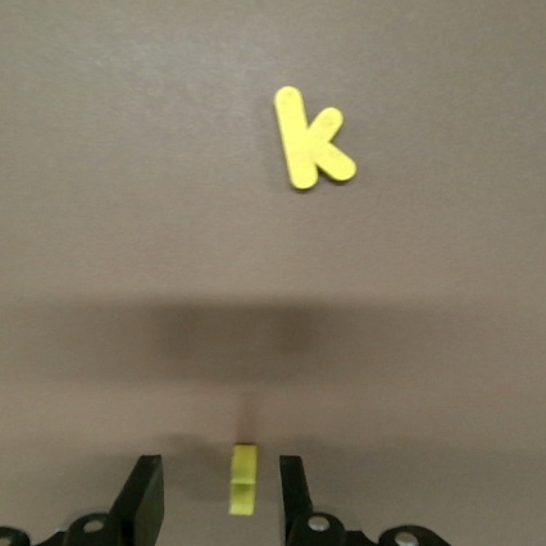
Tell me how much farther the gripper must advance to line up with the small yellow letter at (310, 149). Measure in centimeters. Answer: Around 1.2 cm
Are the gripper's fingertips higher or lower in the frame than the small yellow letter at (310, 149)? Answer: Lower
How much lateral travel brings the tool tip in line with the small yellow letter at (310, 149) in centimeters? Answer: Right: 3.1 cm
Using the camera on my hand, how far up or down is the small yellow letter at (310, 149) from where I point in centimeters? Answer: Up: 11.1 cm
